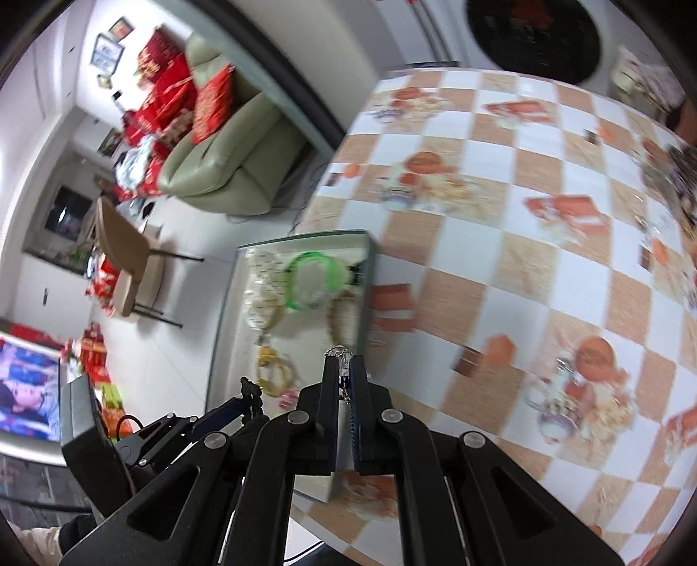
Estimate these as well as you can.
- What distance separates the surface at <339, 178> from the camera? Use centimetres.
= 36.2
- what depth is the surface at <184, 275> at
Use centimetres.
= 162.5
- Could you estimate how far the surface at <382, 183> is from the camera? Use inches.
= 12.8
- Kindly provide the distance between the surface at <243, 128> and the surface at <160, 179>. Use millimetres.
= 890
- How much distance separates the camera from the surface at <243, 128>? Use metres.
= 0.762
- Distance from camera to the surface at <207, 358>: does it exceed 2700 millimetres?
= nope
